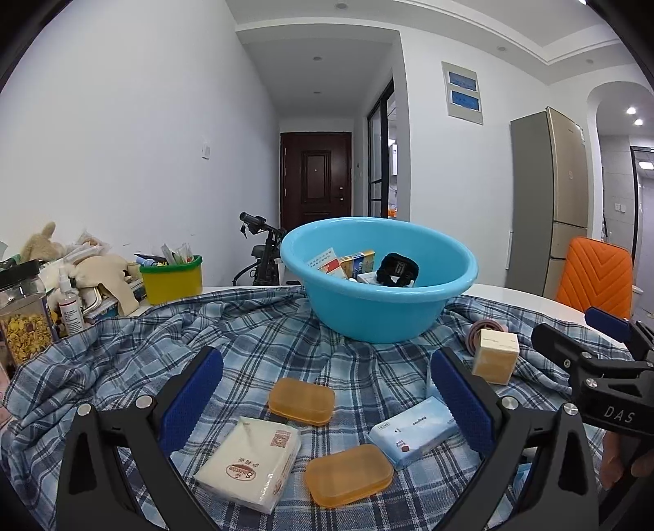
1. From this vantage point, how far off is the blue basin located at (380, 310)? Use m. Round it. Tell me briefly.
About 0.29 m.
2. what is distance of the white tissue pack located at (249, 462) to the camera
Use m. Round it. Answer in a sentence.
I'd estimate 0.14 m.
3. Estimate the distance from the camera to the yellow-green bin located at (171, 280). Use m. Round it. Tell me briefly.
Around 0.44 m.
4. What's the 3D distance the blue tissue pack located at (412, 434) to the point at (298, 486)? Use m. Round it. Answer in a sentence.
It's about 0.10 m.
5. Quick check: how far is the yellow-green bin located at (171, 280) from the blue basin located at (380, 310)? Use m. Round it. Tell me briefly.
0.41 m or so.
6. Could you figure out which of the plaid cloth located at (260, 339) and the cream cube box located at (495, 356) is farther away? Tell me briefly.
Looks like the plaid cloth.
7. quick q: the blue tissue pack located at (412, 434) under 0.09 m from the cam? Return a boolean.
false
